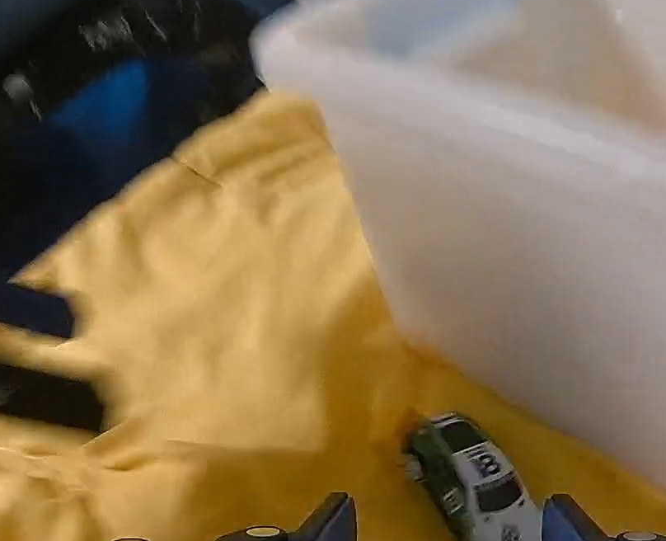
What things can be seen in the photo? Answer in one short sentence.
A small toy car, a white plastic bin, a yellow cloth, some dark objects at the left and the tips of a gripper.

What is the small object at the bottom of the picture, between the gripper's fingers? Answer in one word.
Car

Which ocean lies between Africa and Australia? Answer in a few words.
The Indian Ocean.

Would the surface at (x=222, y=129) be farther from the viewpoint than the surface at (x=424, y=234)?
yes

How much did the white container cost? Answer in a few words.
Can't tell from the photo.

In the actual world, the surface at (x=372, y=287) is how far from the toy car at (x=477, y=498) (mm)? Number only.
120

If you stretched a string from the surface at (x=424, y=234) straight to the surface at (x=222, y=129), how long would it be (mm)? Number only.
227

Can you tell if the surface at (x=424, y=60) is closer to the camera than the toy car at (x=477, y=498)?
no

